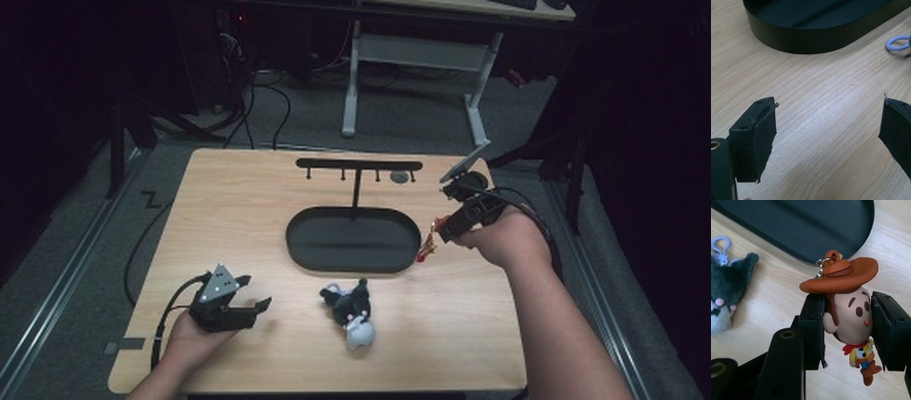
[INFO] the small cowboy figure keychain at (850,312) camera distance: 8.5 cm
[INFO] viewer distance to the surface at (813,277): 29.3 cm
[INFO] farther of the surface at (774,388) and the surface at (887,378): The surface at (887,378)
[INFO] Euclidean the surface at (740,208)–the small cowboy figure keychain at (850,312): 28.8 cm
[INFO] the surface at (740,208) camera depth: 29.6 cm
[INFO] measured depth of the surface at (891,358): 7.5 cm
